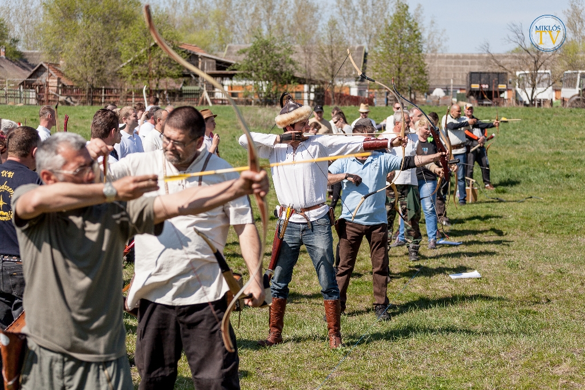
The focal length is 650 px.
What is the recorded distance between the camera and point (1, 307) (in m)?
4.18

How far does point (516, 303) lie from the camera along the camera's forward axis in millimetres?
6859

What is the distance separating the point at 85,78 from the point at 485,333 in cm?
3896

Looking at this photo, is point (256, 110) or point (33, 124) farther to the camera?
point (256, 110)

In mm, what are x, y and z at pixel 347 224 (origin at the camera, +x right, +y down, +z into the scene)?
(558, 299, 6570)

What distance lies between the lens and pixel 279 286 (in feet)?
18.5

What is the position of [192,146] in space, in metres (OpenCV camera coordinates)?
(-0.52, -0.26, 3.38)

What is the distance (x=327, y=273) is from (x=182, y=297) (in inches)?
88.0

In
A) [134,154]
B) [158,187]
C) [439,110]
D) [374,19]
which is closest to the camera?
[158,187]

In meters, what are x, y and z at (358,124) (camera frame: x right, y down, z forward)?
(0.74, -0.79, 7.26)

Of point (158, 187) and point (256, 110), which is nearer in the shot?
point (158, 187)

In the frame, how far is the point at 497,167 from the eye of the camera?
17.9m

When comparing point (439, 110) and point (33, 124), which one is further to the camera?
point (439, 110)

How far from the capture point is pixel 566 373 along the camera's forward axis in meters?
4.92

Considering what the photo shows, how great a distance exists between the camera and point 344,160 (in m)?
6.85

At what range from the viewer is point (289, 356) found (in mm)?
5402

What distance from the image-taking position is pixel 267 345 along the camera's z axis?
18.5 ft

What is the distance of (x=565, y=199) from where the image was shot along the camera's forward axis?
47.4ft

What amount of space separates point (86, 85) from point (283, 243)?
3806 centimetres

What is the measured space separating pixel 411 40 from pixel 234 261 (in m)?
31.1

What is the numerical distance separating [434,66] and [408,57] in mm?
29227

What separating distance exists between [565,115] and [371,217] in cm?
2154

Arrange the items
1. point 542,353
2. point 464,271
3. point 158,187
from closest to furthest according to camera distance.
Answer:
point 158,187 < point 542,353 < point 464,271
